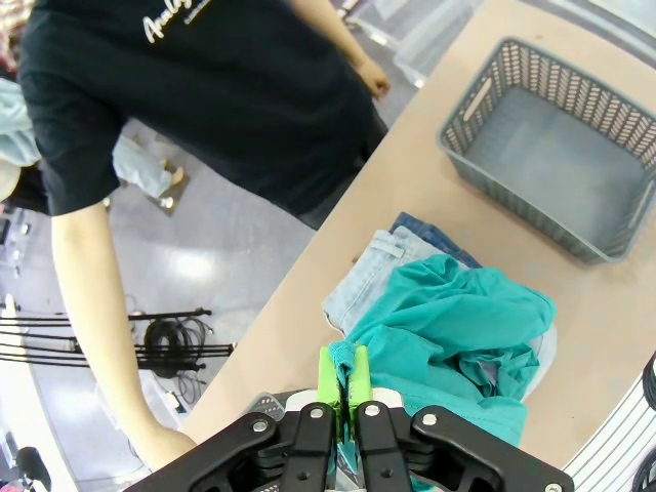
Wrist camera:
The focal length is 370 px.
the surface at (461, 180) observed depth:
0.575 m
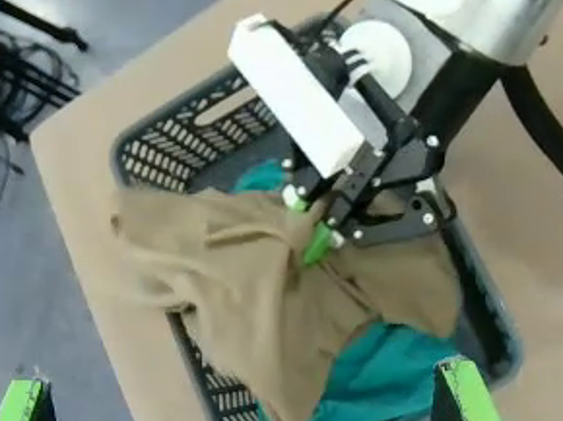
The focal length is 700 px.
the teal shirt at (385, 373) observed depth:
0.514 m
